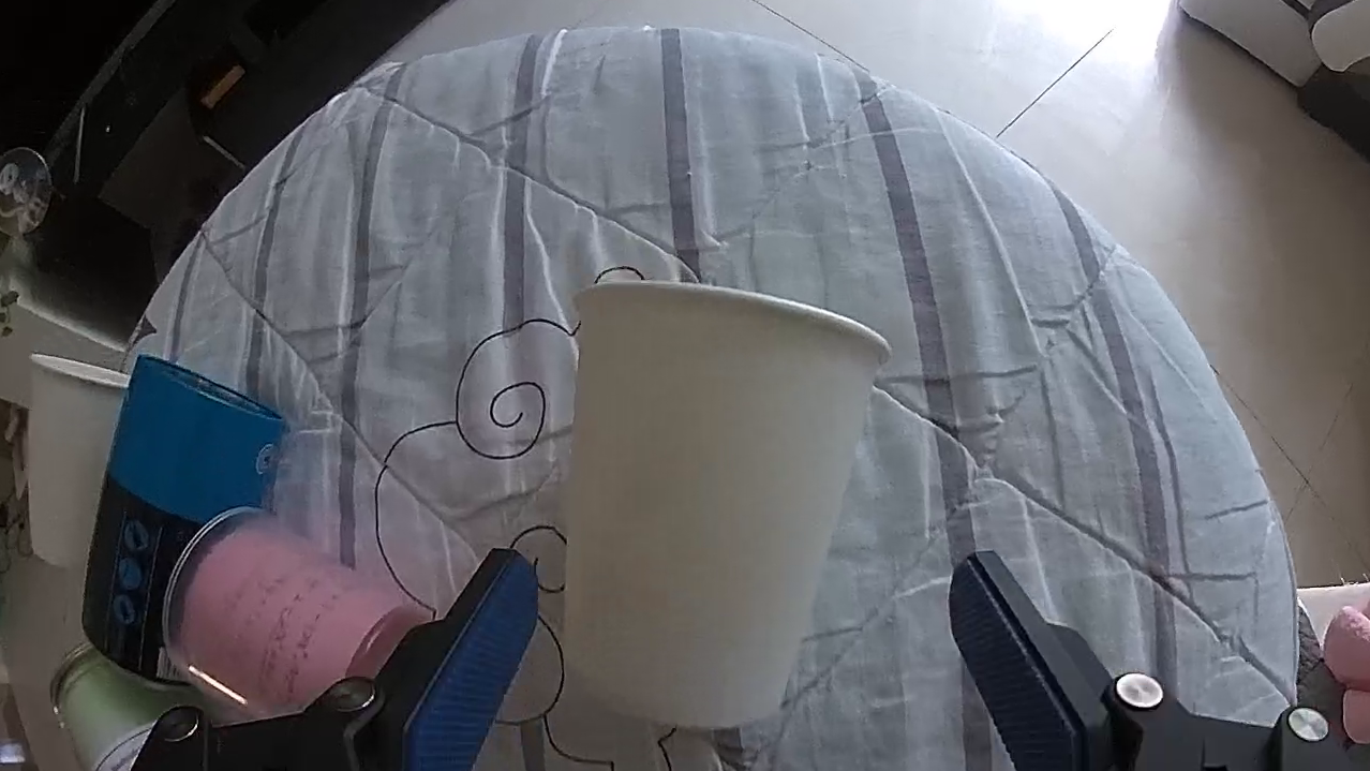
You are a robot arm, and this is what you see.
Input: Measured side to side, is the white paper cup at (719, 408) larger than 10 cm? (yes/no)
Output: no
